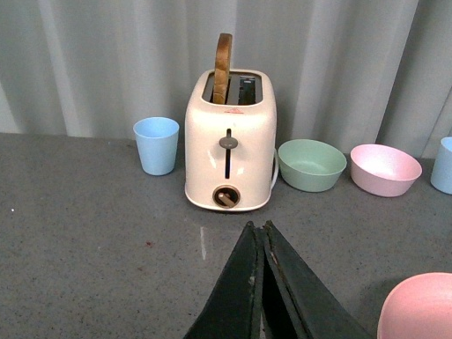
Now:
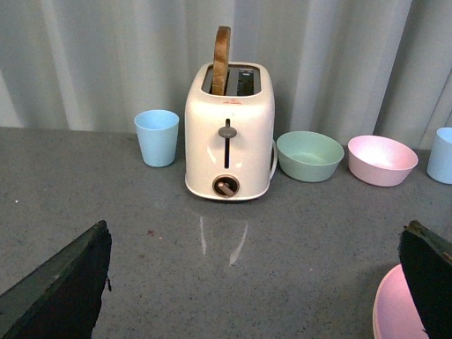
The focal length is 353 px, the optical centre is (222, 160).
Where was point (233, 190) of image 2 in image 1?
[234, 201]
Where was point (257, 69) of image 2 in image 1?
[259, 76]
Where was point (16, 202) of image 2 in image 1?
[12, 211]
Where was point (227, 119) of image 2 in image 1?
[228, 129]
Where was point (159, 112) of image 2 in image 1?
[159, 119]
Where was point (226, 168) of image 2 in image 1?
[227, 179]
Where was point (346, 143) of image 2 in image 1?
[349, 152]
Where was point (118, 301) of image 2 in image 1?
[115, 317]
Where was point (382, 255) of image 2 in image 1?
[386, 269]
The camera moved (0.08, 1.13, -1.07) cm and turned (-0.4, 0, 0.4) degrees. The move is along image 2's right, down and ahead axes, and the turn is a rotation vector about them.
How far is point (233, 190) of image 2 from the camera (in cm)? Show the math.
Same point in image 1: (234, 201)
Lens distortion: small
With the camera's turn undone = (234, 201) rotated by (0.4, 0, -0.4) degrees = (234, 198)
Disparity in y = 198 − 190 = 8 px, too small to triangulate
Depth by eye ≈ 52.5 cm
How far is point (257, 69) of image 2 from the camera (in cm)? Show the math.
Same point in image 1: (259, 76)
Lens distortion: small
With the camera's turn undone = (259, 76) rotated by (0.4, 0, -0.4) degrees = (258, 73)
Disparity in y = 73 − 69 = 4 px, too small to triangulate
Depth by eye ≈ 63.2 cm
